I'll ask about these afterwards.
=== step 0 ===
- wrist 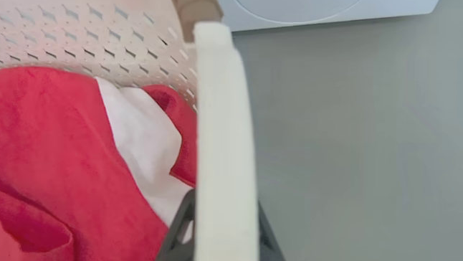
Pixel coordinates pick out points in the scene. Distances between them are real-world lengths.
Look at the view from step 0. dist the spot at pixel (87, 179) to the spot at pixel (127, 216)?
27 mm.
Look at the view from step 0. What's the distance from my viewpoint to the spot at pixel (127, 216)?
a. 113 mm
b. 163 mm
b. 163 mm
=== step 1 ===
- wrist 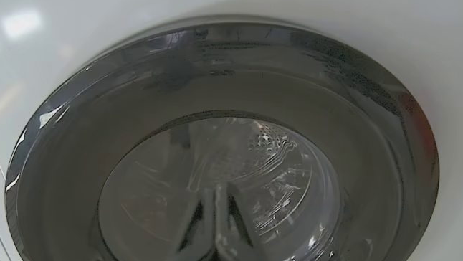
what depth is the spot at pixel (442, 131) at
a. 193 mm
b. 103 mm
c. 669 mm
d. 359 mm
d. 359 mm
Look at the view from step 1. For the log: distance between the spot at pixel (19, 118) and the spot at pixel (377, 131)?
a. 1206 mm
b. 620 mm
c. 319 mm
c. 319 mm
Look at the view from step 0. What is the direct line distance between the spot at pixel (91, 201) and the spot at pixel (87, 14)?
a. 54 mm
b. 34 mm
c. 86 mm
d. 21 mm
c. 86 mm
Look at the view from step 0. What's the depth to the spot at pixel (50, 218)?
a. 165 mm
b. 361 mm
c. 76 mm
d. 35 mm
a. 165 mm
